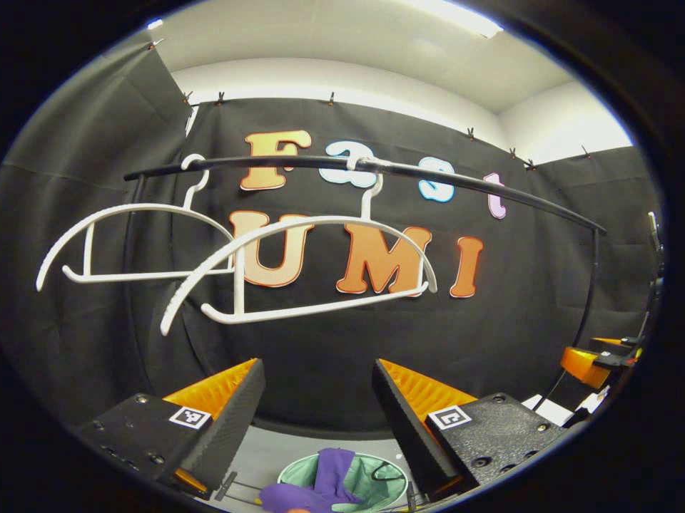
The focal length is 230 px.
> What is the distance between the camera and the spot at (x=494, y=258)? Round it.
79 cm from the camera.
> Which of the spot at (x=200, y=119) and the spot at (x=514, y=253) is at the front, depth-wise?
Pretty sure it's the spot at (x=200, y=119).
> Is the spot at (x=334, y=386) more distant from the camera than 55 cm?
Yep.
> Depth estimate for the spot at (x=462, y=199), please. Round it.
83 cm.
